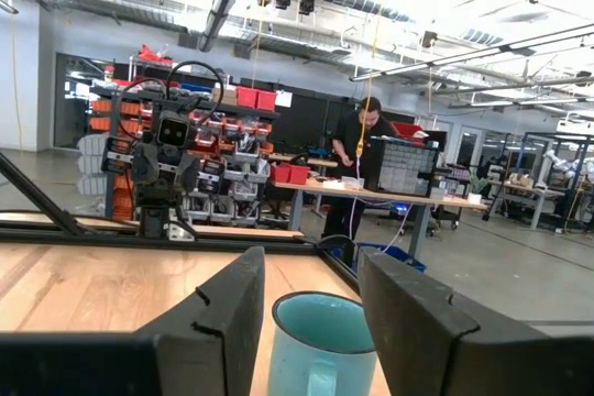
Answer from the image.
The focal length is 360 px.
To bring the tool in line with the teal mug, nudge it right.
Along the gripper's pointing direction, the teal mug lies ahead of the fingertips by 13.2cm.
